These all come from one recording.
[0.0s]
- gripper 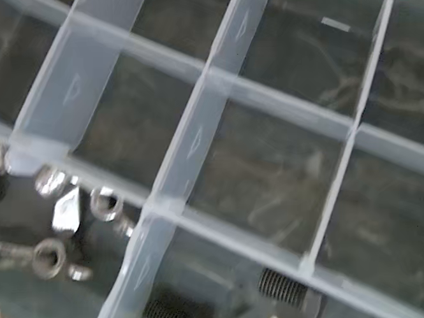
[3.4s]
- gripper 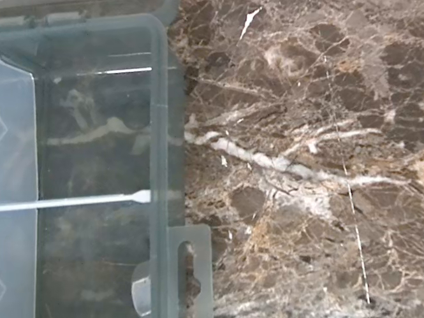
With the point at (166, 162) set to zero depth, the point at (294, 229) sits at 3.4 centimetres.
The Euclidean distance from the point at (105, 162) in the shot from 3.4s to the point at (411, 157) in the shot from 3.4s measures 14.7 centimetres.
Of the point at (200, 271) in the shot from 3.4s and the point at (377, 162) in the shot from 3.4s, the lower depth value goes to the point at (200, 271) in the shot from 3.4s.
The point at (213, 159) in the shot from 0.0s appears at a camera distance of 24.8 centimetres.
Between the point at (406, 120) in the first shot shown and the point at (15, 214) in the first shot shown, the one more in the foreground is the point at (406, 120) in the first shot shown.
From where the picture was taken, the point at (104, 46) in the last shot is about 19.8 centimetres away.
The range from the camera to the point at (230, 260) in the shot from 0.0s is 24.1 centimetres.
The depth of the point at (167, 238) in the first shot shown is 24.0 centimetres.
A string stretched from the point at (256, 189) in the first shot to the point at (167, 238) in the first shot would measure 5.3 centimetres.
